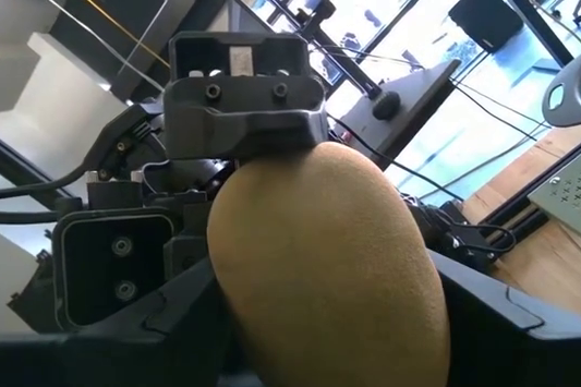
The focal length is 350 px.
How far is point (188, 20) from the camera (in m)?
3.268
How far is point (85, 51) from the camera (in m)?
3.177
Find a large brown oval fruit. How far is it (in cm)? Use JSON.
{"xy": [327, 276], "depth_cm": 7.1}
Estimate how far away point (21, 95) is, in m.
3.058
